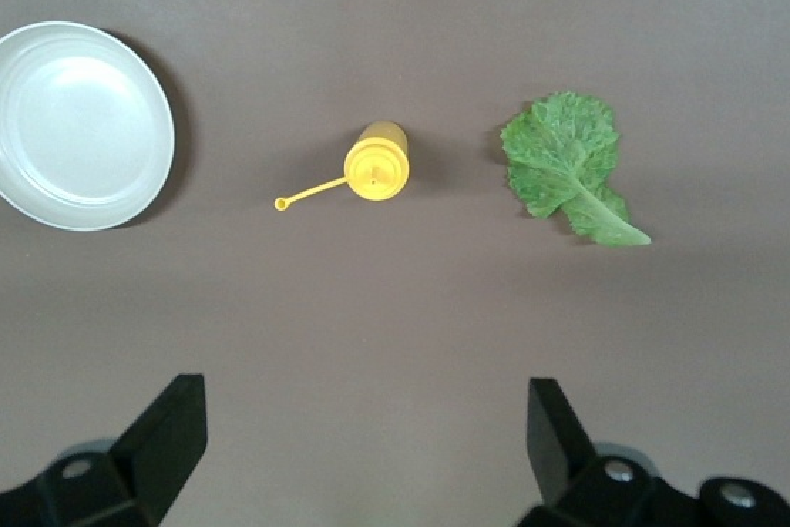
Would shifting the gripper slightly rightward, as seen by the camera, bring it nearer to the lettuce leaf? Yes
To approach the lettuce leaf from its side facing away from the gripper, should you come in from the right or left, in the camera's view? Right
